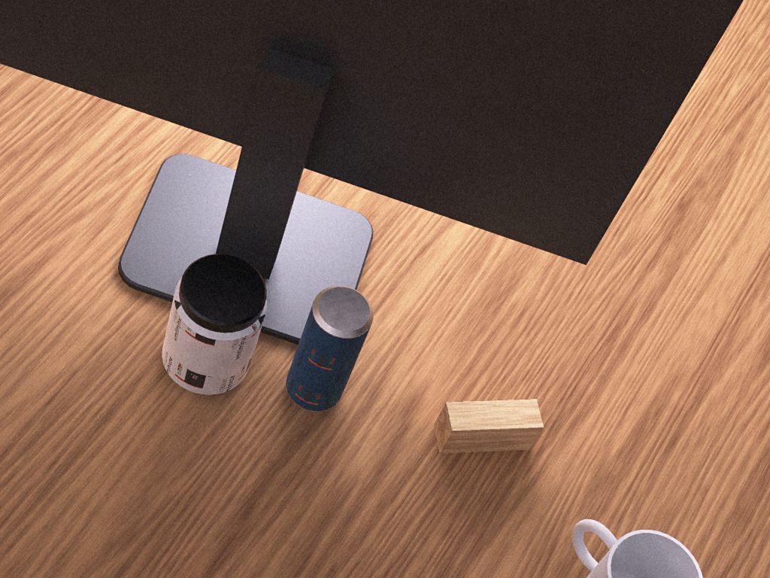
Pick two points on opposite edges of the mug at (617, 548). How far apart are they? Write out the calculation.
Actual size ≈ 9.8 cm
Opposite edges: (574, 548), (686, 548)
Size in the image = 686 - 574 = 112 px
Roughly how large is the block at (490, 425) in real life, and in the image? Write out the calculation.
Actual size ≈ 9.8 cm
Opposite edges: (435, 428), (542, 423)
Size in the image = √((542 - 435)² + (428 - 423)²) = 107 px
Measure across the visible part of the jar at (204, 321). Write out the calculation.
Actual size ≈ 7.8 cm
Opposite edges: (170, 313), (259, 335)
Size in the image = √((259 - 170)² + (335 - 313)²) = 92 px
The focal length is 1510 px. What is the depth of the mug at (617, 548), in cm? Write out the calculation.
Distance from the camera = focal length × actual size / size in the image = 1510 × 9.8 / 112 = 132.1 cm
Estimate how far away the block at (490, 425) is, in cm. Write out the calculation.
Distance from the camera = focal length × actual size / size in the image = 1510 × 9.8 / 107 = 138.3 cm
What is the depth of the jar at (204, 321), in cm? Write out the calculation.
Distance from the camera = focal length × actual size / size in the image = 1510 × 7.8 / 92 = 128.0 cm
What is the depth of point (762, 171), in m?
1.684
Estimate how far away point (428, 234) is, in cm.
152.1
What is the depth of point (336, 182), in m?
1.530
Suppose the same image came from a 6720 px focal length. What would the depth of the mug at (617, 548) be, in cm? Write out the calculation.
Distance from the camera = focal length × actual size / size in the image = 6720 × 9.8 / 112 = 588.0 cm
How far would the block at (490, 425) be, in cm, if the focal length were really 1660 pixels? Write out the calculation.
Distance from the camera = focal length × actual size / size in the image = 1660 × 9.8 / 107 = 152.0 cm
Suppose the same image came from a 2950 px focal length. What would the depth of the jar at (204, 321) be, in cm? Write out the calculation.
Distance from the camera = focal length × actual size / size in the image = 2950 × 7.8 / 92 = 250.1 cm
